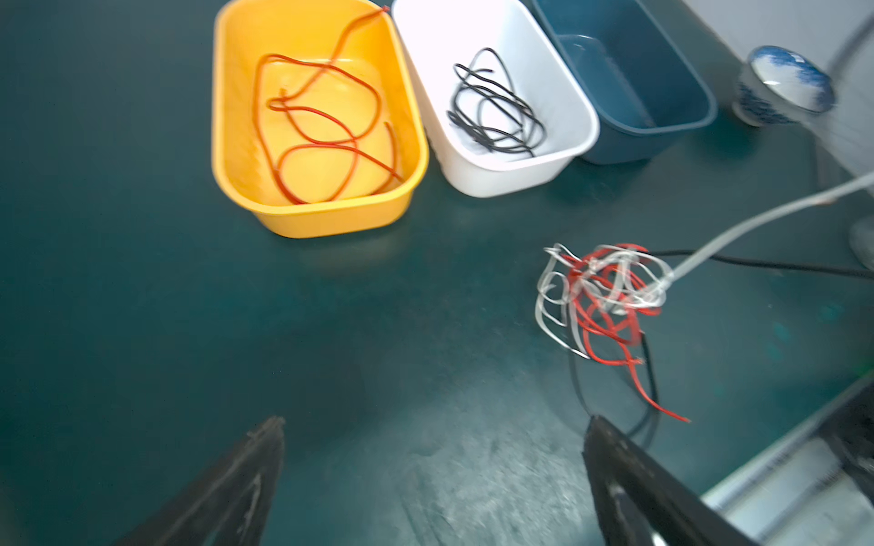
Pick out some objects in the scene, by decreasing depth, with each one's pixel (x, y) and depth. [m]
- blue and white cup: [775, 85]; 0.443 m
- dark blue plastic bin: [645, 95]; 0.412 m
- white plastic bin: [436, 36]; 0.388 m
- black wire: [529, 133]; 0.371 m
- yellow plastic bin: [246, 31]; 0.307 m
- white wire: [553, 282]; 0.305 m
- red wire: [626, 333]; 0.295 m
- black wire: [652, 416]; 0.269 m

